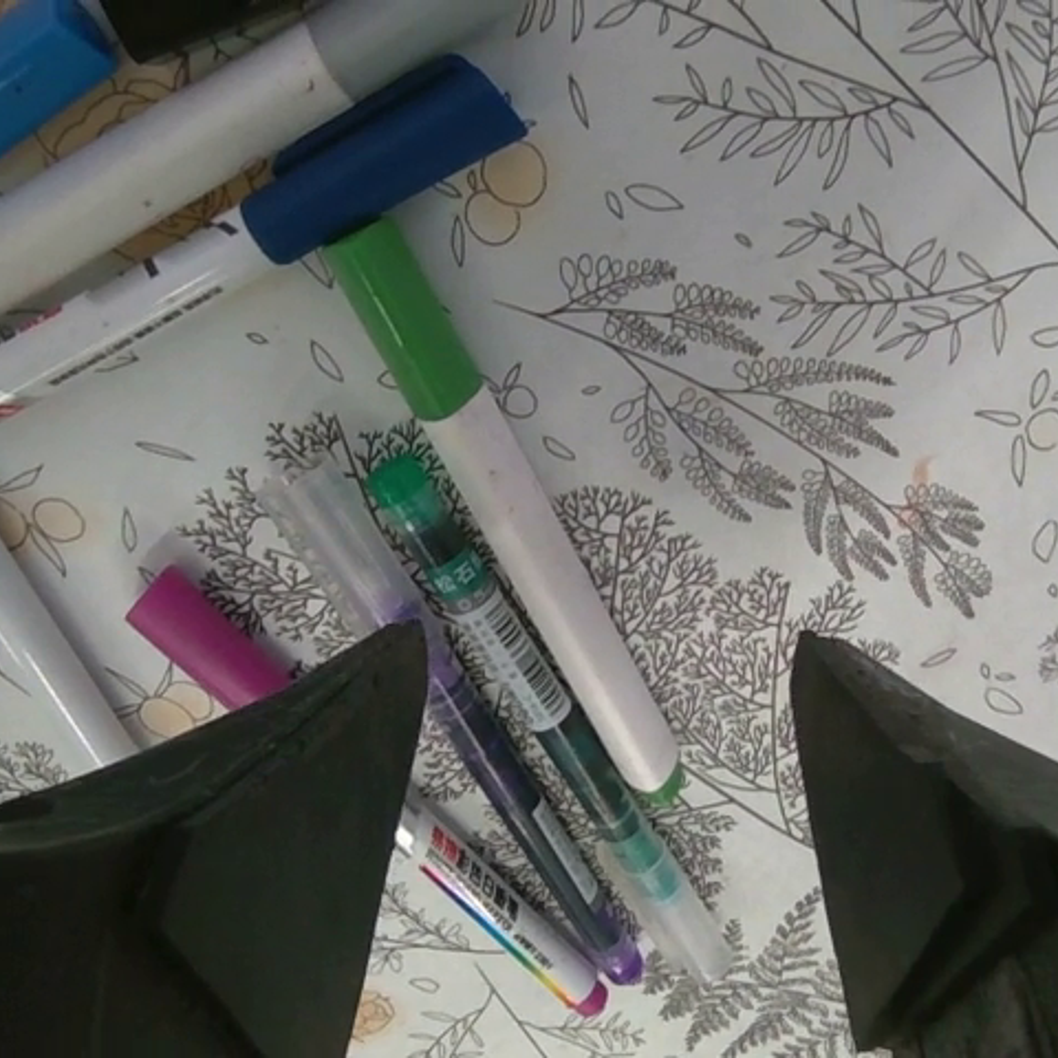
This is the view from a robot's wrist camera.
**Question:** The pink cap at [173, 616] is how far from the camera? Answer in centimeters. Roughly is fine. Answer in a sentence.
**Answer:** I'd estimate 16 cm.

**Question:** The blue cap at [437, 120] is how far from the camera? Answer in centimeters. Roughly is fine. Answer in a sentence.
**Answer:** I'd estimate 13 cm.

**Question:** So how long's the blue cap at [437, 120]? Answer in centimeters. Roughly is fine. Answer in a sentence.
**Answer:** It's 4 cm long.

